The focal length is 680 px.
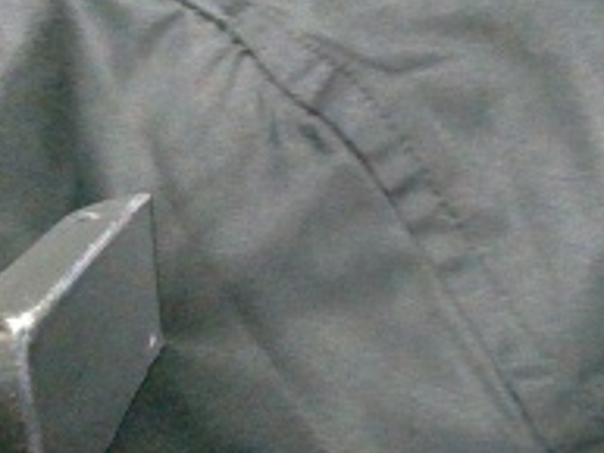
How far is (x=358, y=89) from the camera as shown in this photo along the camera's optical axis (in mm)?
146

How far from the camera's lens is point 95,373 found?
8.3cm

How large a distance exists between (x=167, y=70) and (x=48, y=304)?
87mm

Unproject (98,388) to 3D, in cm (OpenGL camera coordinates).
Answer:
(-2.4, -1.9, -8.3)

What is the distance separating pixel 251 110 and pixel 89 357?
2.88 inches

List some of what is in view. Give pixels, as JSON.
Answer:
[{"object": "dark fabric", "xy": [445, 48]}]

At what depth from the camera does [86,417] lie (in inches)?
3.16

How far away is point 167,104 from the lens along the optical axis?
145mm

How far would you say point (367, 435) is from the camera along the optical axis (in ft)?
0.38

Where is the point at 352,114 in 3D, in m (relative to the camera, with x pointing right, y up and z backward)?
(0.010, 0.023, -0.139)

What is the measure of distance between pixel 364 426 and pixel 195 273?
0.04 meters

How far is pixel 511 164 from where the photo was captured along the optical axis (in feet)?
0.43

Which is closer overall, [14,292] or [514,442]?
[14,292]

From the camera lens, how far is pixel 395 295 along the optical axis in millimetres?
125

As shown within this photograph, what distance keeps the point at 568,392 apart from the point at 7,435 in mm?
86

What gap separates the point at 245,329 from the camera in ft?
0.41

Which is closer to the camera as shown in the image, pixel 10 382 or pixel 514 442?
pixel 10 382
